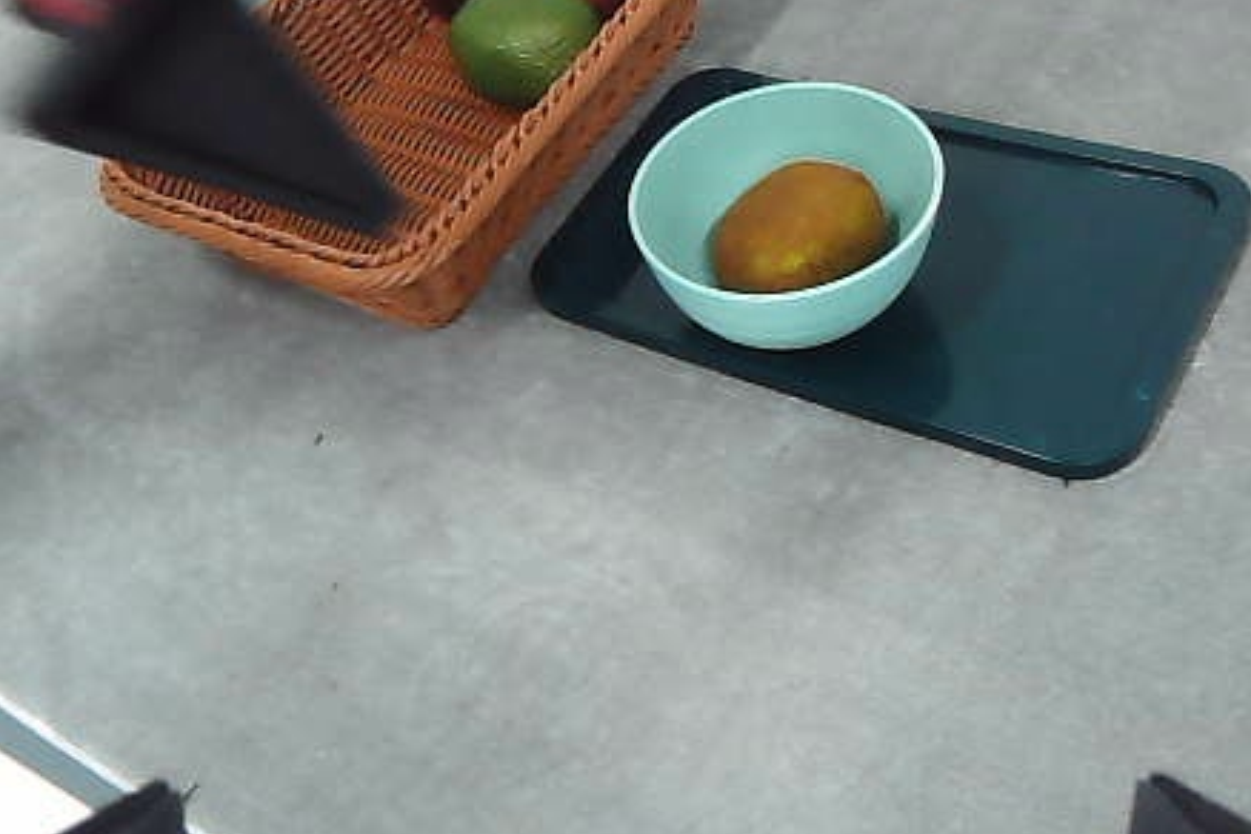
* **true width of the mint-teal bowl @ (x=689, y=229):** 119mm
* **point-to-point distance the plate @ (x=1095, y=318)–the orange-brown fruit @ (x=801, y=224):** 119mm
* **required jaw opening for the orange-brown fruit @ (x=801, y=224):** 70mm
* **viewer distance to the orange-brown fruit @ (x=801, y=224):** 489mm
